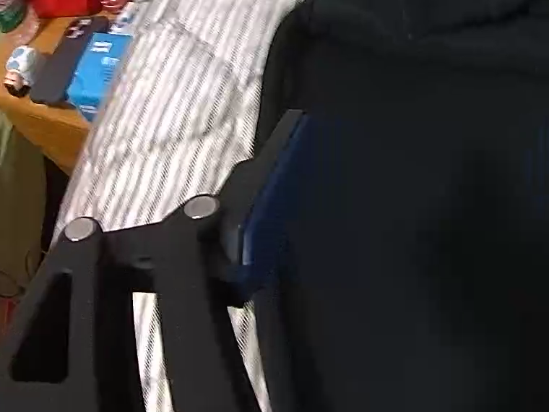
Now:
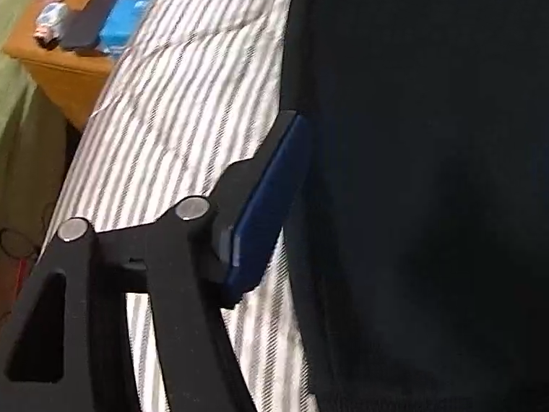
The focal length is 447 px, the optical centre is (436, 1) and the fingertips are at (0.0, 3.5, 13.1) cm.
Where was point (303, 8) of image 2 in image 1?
[273, 115]
